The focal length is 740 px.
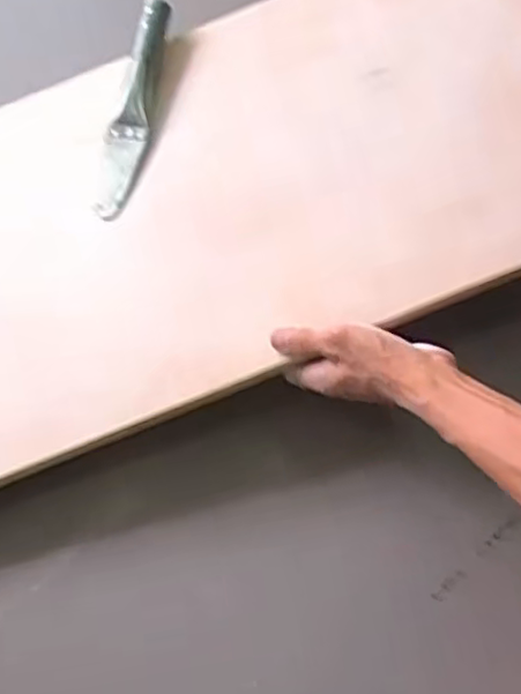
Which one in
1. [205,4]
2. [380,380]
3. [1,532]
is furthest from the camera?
[205,4]

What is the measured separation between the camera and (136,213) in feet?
2.07

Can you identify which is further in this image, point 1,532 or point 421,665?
point 1,532

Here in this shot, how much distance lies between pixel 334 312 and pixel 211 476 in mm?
171

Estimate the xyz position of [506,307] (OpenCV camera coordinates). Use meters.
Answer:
(0.219, -0.035, 0.639)

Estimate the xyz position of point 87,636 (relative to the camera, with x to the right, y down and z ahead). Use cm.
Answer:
(-12.9, 21.7, 56.1)

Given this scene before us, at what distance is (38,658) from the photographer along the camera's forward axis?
22.00 inches

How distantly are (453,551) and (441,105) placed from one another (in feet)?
1.23

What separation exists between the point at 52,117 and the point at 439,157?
347 millimetres

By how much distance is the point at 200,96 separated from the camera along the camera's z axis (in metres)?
0.67

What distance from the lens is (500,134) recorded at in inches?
23.79

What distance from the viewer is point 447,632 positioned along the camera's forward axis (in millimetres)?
546

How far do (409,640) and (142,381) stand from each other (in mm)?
284

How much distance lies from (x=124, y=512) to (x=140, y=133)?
325mm

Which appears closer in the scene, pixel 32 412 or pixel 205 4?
pixel 32 412

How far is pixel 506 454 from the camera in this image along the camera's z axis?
1.320ft

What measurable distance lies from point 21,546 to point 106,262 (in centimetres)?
24.1

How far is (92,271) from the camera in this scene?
24.46 inches

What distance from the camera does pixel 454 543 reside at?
0.57 metres

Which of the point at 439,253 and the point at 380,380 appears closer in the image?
the point at 380,380

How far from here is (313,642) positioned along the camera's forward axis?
55.6 cm

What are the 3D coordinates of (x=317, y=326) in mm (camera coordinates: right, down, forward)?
(44, -16, 562)

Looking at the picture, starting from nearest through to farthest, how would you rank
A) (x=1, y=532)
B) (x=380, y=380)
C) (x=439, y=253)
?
(x=380, y=380)
(x=439, y=253)
(x=1, y=532)
